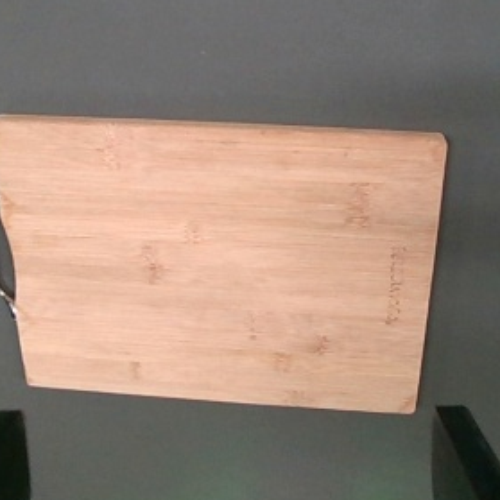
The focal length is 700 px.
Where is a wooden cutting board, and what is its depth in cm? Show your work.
Location: (208, 262)
Edge pixels: (12, 253), (431, 273)
Size in the image = √((431 − 12)² + (273 − 253)²) = 419 px
Physical size ≈ 32.5 cm
Depth = focal length × physical size / size in the image = 700 × 32.5 / 419 = 54.3 cm
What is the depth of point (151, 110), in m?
0.503
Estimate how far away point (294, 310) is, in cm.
54.1
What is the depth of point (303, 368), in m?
0.562
